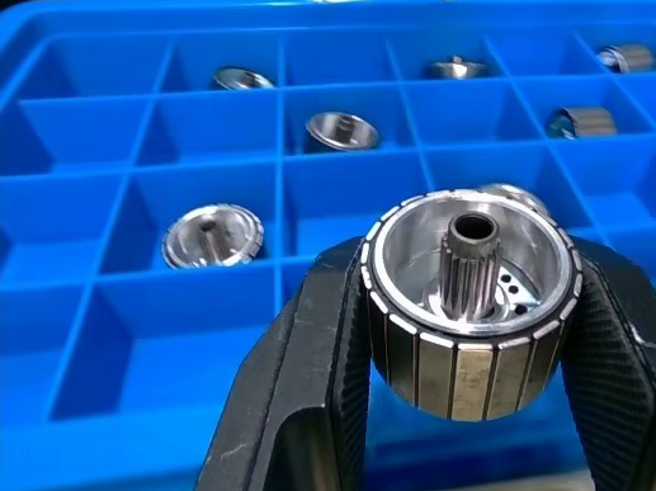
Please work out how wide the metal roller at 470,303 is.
3.1 cm
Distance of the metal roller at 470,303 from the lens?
7.9 cm
